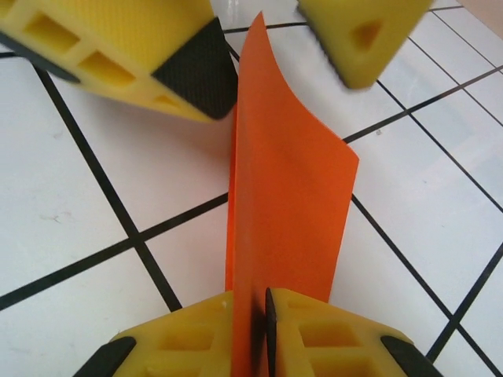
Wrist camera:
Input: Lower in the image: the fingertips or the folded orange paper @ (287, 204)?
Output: The fingertips
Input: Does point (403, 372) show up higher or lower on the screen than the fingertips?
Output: Lower
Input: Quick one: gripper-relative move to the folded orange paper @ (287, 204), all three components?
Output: Right 0.5 inches, then up 0.3 inches, then forward 2.0 inches
